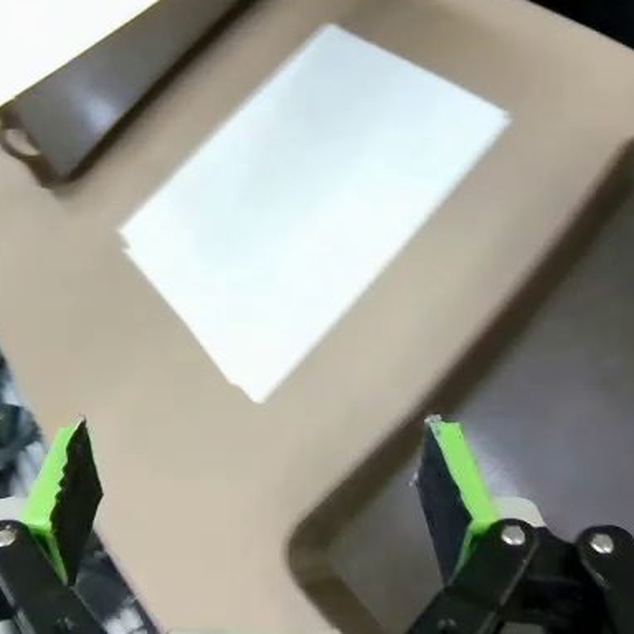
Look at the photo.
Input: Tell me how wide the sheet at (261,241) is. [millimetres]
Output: 301
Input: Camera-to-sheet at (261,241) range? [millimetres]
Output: 495
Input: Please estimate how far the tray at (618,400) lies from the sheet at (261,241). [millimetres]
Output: 302
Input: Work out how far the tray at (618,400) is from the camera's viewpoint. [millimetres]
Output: 318
